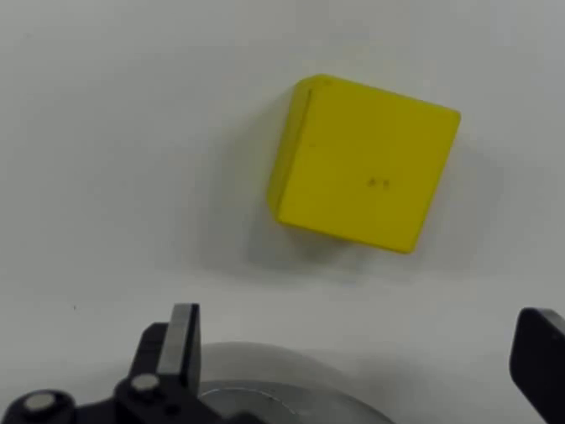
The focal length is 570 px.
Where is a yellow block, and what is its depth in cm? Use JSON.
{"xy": [366, 138], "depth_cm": 18.5}
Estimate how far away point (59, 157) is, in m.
0.23
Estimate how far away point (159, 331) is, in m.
0.14
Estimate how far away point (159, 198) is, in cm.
23.8
